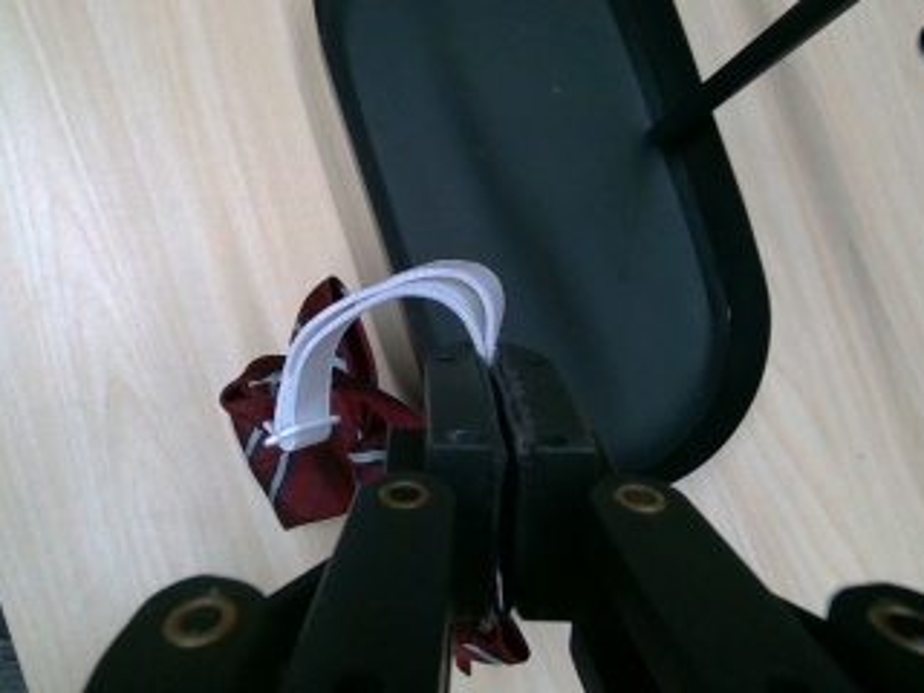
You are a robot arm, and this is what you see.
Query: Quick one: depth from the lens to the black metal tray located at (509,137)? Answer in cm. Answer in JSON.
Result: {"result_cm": 29.1}
